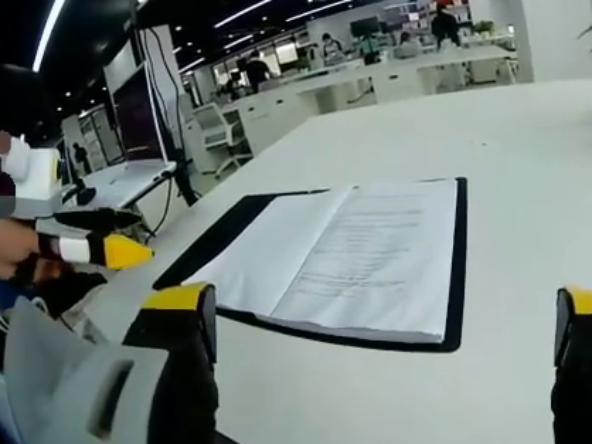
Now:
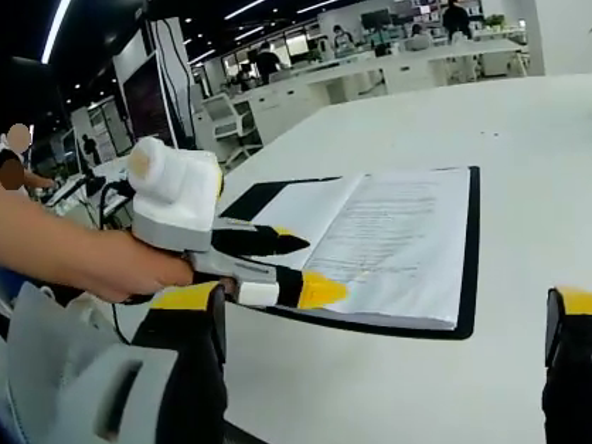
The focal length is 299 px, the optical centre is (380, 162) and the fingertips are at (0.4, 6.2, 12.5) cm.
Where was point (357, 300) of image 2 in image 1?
[346, 314]
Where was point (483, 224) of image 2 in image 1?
[470, 238]
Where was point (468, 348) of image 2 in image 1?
[458, 360]
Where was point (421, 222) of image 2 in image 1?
[408, 235]
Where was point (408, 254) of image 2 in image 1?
[395, 268]
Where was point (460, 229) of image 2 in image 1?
[448, 241]
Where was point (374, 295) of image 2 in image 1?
[363, 310]
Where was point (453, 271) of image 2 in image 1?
[441, 284]
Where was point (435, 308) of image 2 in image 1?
[422, 321]
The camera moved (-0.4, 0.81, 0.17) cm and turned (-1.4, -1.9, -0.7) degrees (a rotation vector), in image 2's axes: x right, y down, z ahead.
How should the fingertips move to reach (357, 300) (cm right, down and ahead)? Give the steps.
In image 1: (346, 314)
Lens distortion: too large to triangulate
Depth ≈ 27.1 cm
Right of the camera ≈ -2.2 cm
Down from the camera ≈ 13.5 cm
Offset = (right, down, depth) - fingertips = (-2.2, 13.5, 27.1) - (0.4, 6.2, 12.5) = (-2.6, 7.3, 14.6) cm
Would the fingertips close on that exact spot? no
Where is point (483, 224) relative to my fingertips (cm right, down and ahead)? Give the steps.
In image 1: (470, 238)
Lens distortion: small
Without the rotation = (470, 238) rotated by (1.4, 1.9, 0.7) degrees = (479, 232)
Disparity in y = 232 - 224 = 8 px, too small to triangulate
Depth ≈ 34.9 cm
Right of the camera ≈ 12.7 cm
Down from the camera ≈ 7.8 cm
Offset = (right, down, depth) - fingertips = (12.7, 7.8, 34.9) - (0.4, 6.2, 12.5) = (12.3, 1.6, 22.4) cm
Would the fingertips close on that exact spot? no
